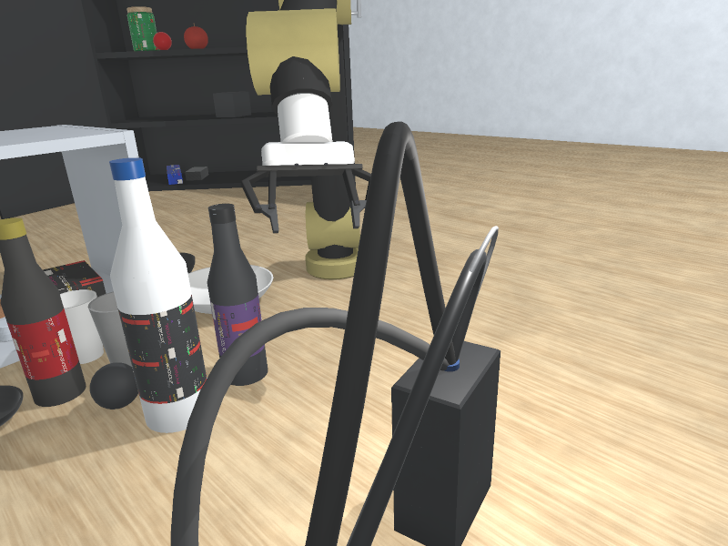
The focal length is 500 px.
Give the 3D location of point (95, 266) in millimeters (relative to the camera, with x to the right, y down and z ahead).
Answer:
(-548, -14, 1028)

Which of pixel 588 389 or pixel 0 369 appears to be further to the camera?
pixel 0 369

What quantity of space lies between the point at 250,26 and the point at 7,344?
1.913 ft

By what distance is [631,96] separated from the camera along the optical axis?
2284 mm

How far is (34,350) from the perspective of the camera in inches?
23.60

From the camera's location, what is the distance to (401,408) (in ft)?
1.264

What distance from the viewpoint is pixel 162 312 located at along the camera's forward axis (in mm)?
523

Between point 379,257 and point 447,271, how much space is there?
800 millimetres

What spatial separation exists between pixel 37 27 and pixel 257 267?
1176 mm

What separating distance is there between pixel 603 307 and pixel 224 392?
0.722 metres

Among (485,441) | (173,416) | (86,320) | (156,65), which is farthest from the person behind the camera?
(156,65)

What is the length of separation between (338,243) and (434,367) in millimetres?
690

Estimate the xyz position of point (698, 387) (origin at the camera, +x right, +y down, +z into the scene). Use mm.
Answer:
(409, 140, 616)

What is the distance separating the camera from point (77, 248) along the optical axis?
1.216m

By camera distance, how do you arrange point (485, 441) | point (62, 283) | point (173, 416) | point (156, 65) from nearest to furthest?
point (485, 441)
point (173, 416)
point (62, 283)
point (156, 65)

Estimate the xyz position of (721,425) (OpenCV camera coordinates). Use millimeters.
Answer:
(390, 167, 551)

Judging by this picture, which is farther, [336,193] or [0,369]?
[336,193]

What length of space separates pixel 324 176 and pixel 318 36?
33.6cm

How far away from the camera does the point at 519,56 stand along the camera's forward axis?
8.504 feet

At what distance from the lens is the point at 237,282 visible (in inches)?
23.87

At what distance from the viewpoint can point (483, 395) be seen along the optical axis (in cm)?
40.3

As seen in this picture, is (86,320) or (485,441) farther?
(86,320)

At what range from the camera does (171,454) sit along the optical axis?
54.1 cm
